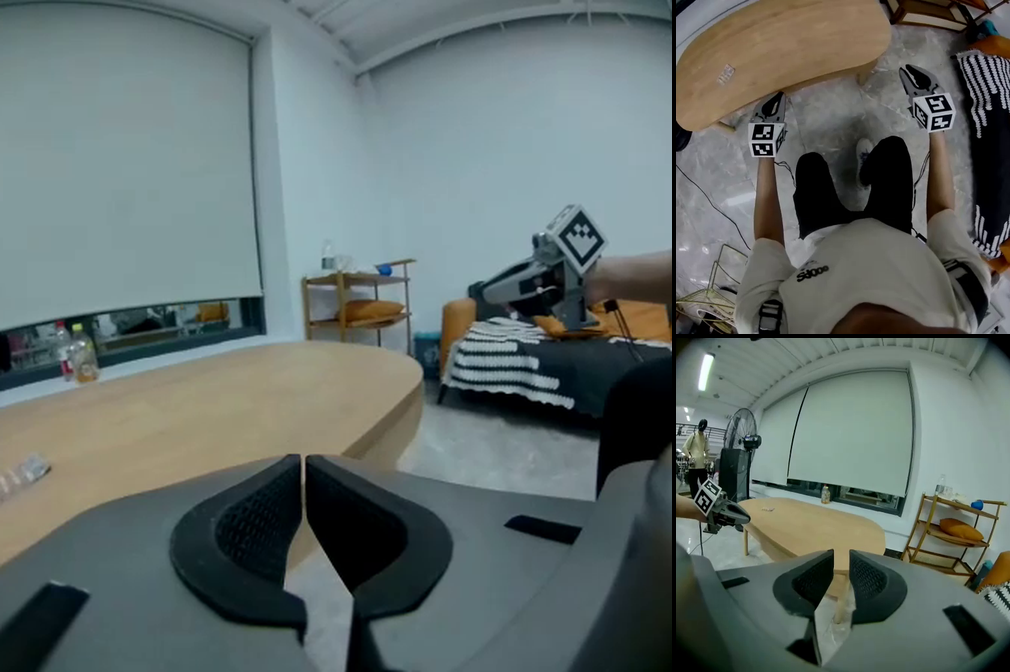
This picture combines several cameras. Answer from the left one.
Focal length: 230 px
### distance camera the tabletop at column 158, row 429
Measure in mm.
201

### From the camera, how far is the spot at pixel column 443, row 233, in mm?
1539

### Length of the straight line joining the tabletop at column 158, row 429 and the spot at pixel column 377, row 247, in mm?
1817

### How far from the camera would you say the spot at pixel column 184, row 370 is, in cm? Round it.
43

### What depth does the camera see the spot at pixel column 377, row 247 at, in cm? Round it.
174

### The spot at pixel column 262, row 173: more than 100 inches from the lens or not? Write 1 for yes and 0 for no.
0

